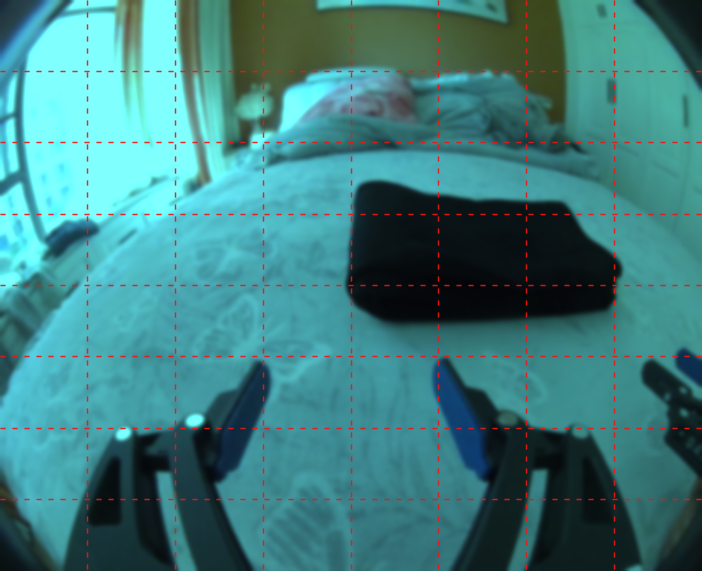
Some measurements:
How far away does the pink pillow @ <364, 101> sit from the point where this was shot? Approx. 99.7 cm
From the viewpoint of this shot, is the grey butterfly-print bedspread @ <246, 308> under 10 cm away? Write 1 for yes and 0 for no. 0
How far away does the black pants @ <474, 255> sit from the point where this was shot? Approx. 20.9 cm
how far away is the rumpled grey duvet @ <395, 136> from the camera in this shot Approx. 92.4 cm
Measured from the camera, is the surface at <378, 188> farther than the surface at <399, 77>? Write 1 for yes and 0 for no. 0
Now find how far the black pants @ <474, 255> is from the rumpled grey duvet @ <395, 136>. Approx. 92.5 cm
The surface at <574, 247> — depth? Approx. 21.5 cm
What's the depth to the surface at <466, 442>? Approx. 7.6 cm
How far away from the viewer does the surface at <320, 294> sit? Approx. 25.3 cm
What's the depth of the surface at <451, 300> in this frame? Approx. 20.0 cm
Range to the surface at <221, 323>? Approx. 22.7 cm
